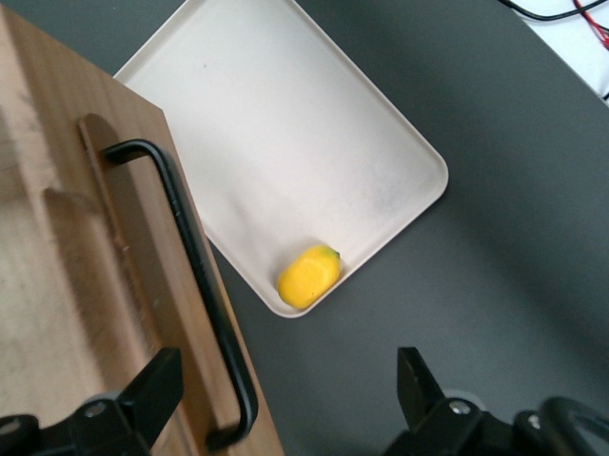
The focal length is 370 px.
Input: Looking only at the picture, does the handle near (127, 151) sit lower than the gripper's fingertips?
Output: No
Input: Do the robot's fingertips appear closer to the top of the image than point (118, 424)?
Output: Yes
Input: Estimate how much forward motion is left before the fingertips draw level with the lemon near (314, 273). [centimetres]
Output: 24.4 centimetres
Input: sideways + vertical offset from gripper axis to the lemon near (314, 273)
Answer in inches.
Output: Right by 0.6 inches and down by 1.1 inches
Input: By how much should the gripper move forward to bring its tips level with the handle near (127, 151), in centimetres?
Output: 4.4 centimetres
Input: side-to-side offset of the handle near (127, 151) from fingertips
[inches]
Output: Left by 3.3 inches
